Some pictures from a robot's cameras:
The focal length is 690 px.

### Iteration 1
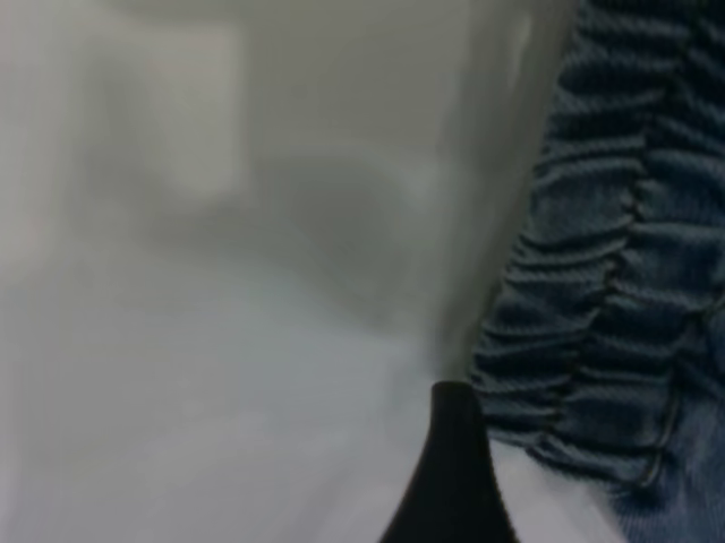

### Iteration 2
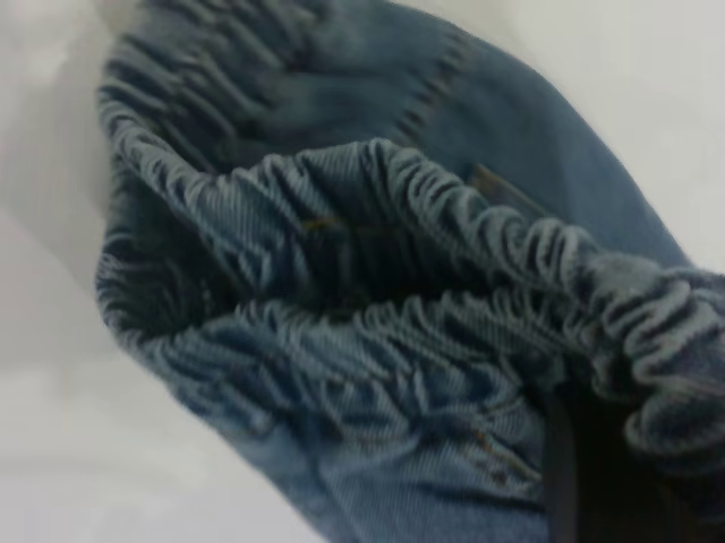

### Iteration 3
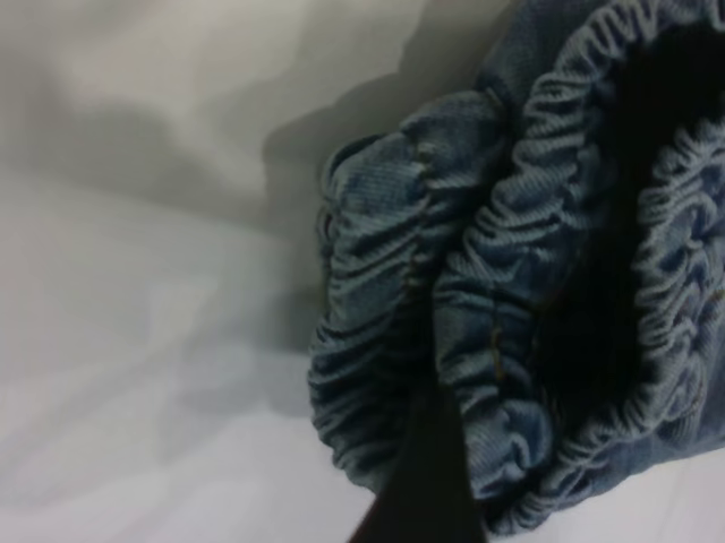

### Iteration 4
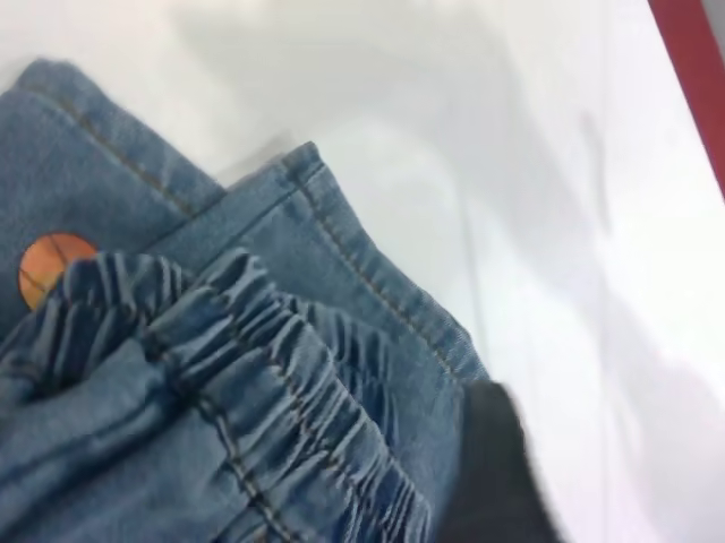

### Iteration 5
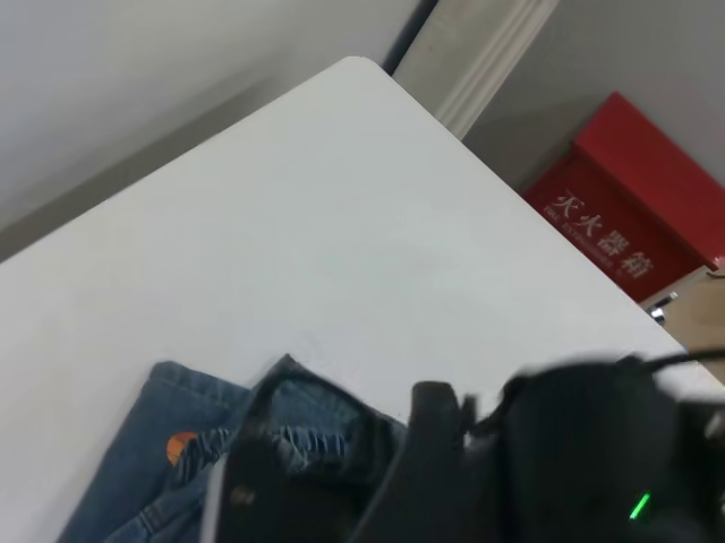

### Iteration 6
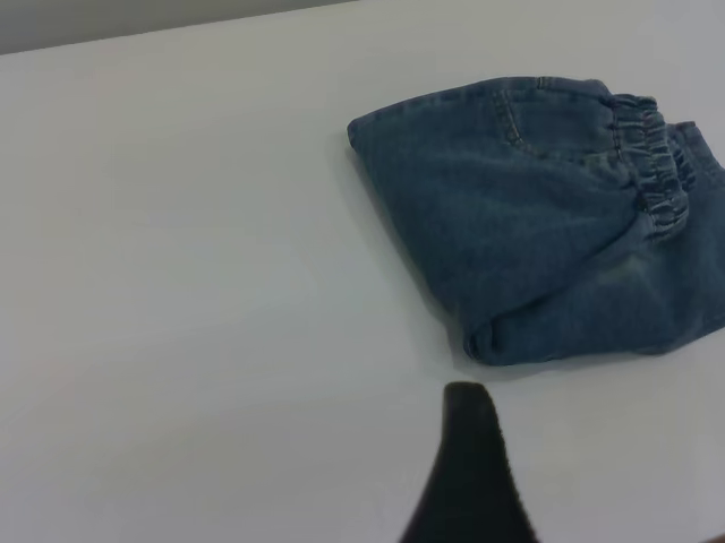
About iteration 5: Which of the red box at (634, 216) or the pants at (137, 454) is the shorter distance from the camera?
For the red box at (634, 216) versus the pants at (137, 454), closer to the camera is the pants.
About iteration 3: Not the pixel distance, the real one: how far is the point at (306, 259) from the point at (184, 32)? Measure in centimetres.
The actual distance between the point at (306, 259) and the point at (184, 32) is close to 5.4 centimeters.
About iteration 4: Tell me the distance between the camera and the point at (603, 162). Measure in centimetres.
The point at (603, 162) appears at a camera distance of 46.1 centimeters.
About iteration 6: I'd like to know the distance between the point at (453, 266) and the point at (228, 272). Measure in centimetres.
The real-world distance between the point at (453, 266) and the point at (228, 272) is approximately 16.8 centimeters.
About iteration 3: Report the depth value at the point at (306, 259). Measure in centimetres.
The camera is separated from the point at (306, 259) by 15.4 centimeters.
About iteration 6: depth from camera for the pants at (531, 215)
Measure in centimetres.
The depth at the pants at (531, 215) is 51.6 centimeters.
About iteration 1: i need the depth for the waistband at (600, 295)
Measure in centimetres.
The waistband at (600, 295) sits 12.3 centimeters from the camera.
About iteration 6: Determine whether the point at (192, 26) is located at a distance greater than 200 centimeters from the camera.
no
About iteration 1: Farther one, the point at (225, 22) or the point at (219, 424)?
Depth comparison of the point at (225, 22) and the point at (219, 424): the farther is the point at (219, 424).
